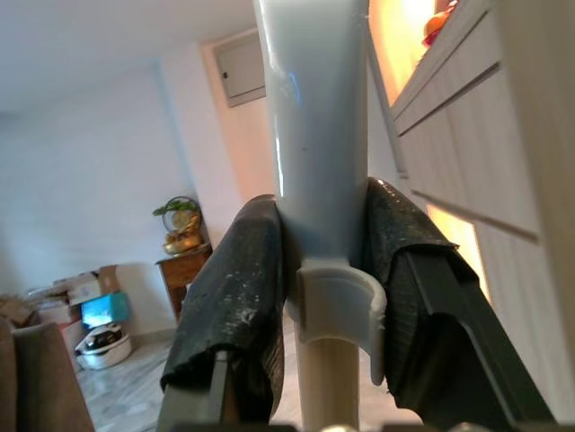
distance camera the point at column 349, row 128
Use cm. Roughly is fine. 8
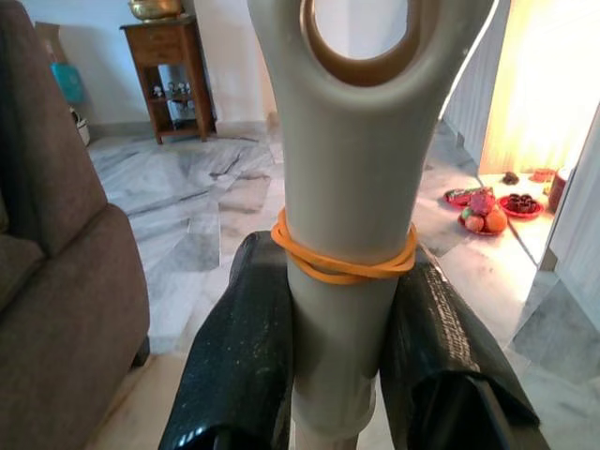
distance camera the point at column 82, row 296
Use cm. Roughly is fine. 77
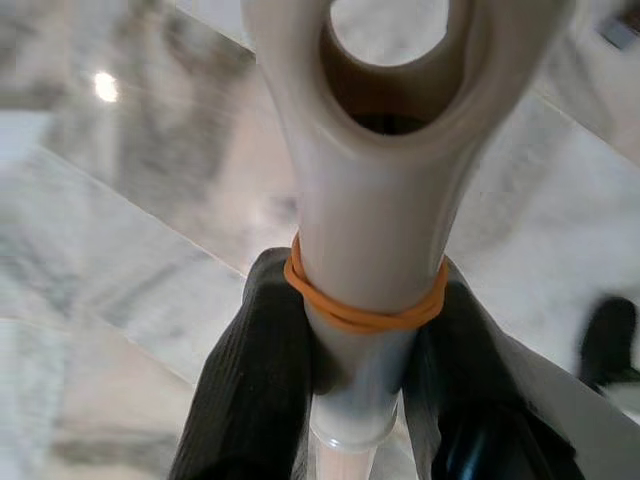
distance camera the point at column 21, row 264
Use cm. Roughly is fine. 79
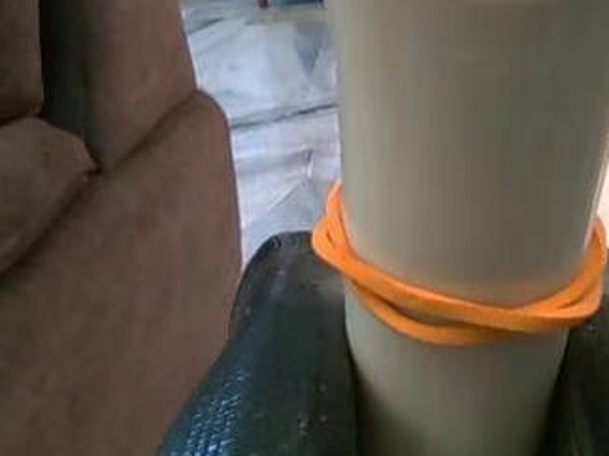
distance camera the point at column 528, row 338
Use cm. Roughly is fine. 6
